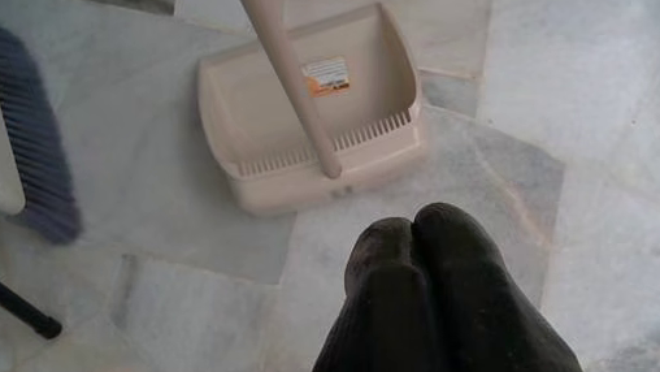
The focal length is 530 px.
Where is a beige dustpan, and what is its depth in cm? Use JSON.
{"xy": [350, 137], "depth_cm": 58.8}
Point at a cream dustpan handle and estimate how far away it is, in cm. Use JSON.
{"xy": [290, 65], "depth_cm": 35.0}
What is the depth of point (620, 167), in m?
0.668
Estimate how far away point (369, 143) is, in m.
0.575
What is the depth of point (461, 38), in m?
0.689
